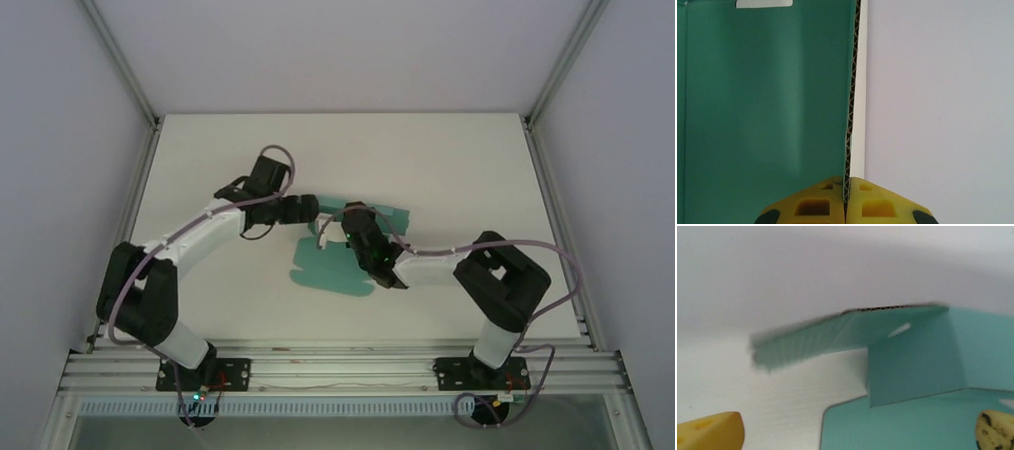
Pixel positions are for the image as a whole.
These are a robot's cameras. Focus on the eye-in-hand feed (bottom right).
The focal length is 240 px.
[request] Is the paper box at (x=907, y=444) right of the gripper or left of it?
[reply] Right.
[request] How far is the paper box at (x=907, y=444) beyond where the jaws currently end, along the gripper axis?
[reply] 3.1 inches.
